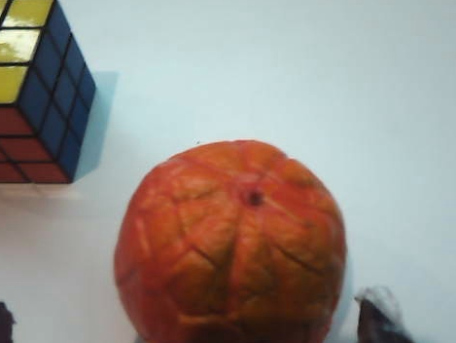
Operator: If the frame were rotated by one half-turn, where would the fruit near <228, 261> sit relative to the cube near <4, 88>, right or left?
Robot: Left.
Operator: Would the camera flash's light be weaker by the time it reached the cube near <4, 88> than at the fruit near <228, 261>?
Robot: Yes.
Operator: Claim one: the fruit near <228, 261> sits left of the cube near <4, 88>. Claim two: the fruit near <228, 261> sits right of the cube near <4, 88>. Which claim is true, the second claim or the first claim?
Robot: The second claim.
